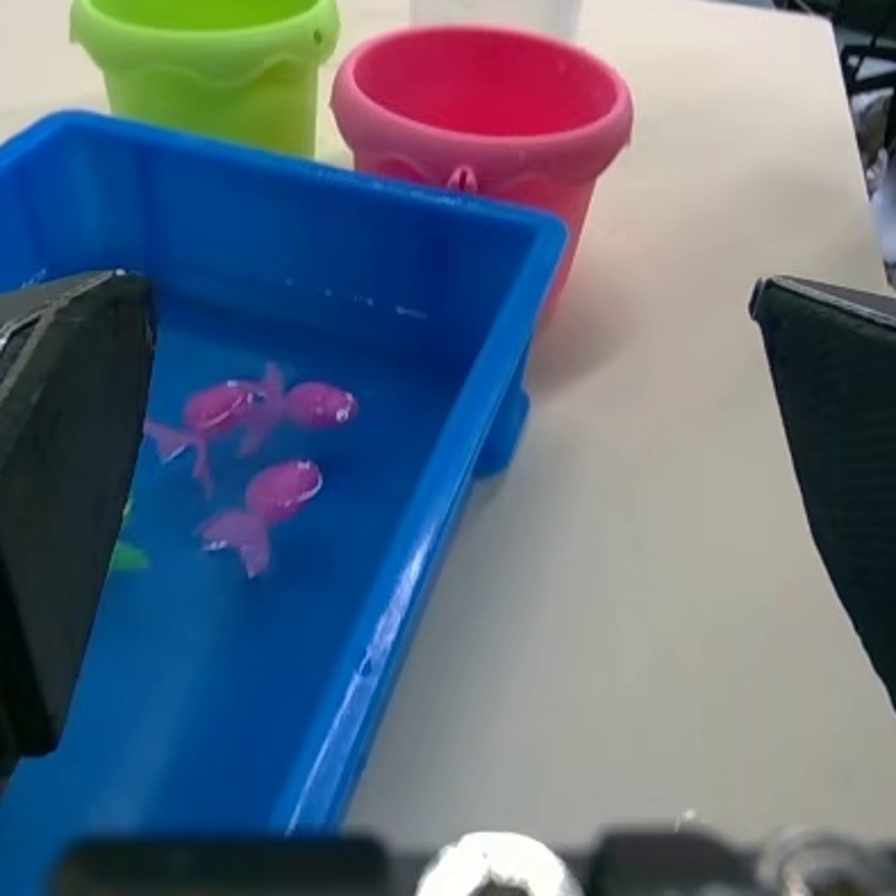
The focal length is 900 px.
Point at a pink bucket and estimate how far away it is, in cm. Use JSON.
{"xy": [503, 112], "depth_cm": 37.4}
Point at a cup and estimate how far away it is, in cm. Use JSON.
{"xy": [210, 44], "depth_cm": 34.2}
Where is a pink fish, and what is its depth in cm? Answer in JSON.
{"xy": [219, 408], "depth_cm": 29.6}
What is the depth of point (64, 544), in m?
0.07
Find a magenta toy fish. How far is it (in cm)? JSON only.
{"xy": [280, 487], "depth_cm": 26.7}
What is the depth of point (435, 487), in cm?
19.7
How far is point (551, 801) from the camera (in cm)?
20.9
